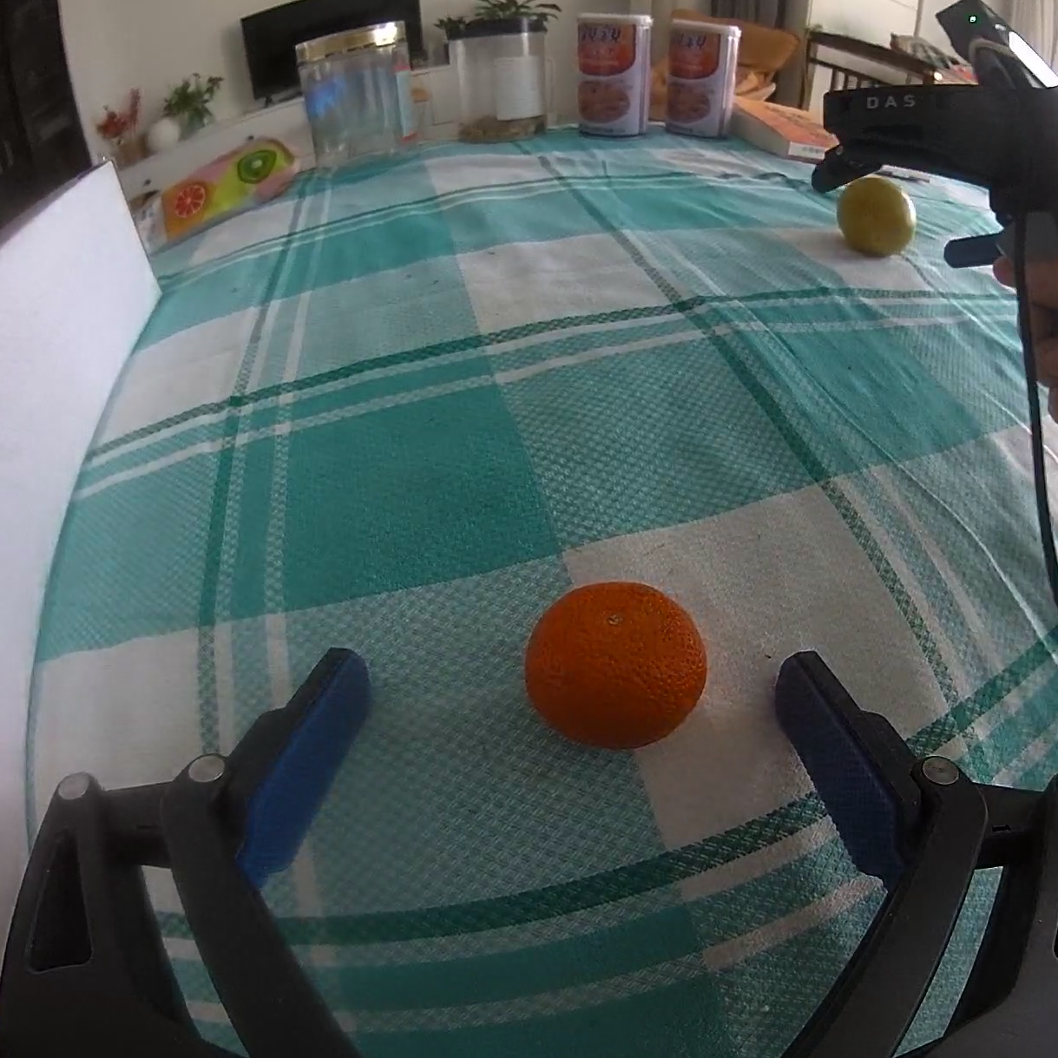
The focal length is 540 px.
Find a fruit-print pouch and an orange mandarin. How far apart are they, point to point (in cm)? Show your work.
Fruit-print pouch: pixel (229, 183), depth ≈ 29.6 cm
Orange mandarin: pixel (615, 667), depth ≈ 9.0 cm
Difference across the image ≈ 39.0 cm
Depth difference = 29.6 − 9.0 = 20.6 cm
Total distance = √(difference across the image² + depth difference²) = √(39.0² + 20.6²) = 44.1 cm
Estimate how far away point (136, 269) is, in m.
0.21
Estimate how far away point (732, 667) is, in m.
0.11
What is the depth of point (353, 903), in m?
0.08
